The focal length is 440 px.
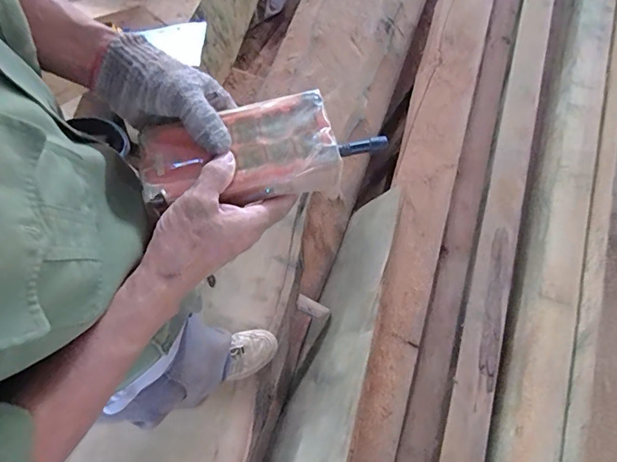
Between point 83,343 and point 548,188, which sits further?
point 548,188

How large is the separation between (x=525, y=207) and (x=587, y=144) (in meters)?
0.238

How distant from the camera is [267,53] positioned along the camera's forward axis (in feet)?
6.968

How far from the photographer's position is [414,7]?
5.966 ft

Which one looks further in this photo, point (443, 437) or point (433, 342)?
point (433, 342)

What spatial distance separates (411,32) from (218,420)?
158.7cm

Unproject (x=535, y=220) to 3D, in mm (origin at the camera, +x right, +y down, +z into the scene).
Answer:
(652, -29, 1267)

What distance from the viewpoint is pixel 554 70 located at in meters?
1.442

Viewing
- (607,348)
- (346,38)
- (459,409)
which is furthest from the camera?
(346,38)

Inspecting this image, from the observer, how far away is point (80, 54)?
37.6 cm

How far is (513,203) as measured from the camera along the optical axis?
1.335 metres

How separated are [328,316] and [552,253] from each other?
663mm

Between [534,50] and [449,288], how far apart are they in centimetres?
93.3

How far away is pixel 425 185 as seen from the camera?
1.418m

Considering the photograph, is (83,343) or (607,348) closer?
(83,343)

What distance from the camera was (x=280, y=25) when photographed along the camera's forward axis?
208.4 centimetres

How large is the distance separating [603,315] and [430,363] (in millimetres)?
455

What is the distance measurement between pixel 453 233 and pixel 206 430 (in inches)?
38.57

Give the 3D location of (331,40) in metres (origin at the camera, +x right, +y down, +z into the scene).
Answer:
(0.090, -0.755, 1.744)

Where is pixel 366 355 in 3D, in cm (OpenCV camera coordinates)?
(15.1, 32.6, 115.4)

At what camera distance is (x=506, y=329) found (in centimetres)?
117.8

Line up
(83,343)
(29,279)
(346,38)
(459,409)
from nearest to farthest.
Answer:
(29,279), (83,343), (459,409), (346,38)

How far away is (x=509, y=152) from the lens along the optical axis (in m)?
1.425
